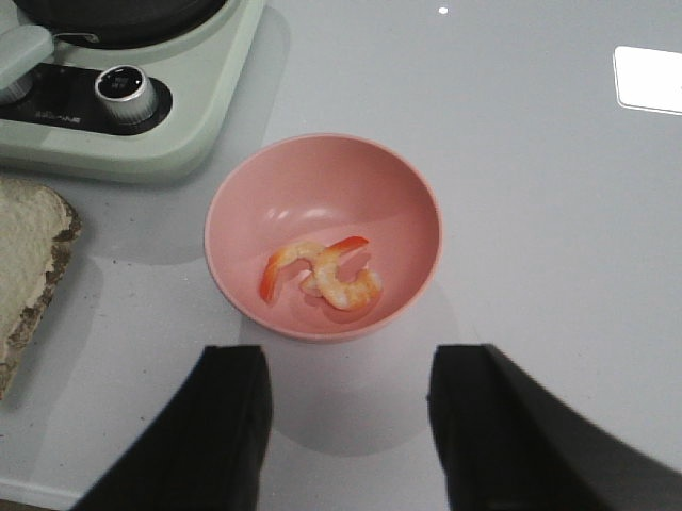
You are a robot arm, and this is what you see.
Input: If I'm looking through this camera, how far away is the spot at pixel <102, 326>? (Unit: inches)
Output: About 13.0 inches.
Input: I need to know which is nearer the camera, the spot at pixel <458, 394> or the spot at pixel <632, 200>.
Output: Pretty sure it's the spot at pixel <458, 394>.
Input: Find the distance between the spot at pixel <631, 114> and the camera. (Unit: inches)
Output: The camera is 16.1 inches from the spot at pixel <631, 114>.
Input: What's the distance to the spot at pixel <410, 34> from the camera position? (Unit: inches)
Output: Roughly 18.0 inches from the viewpoint.
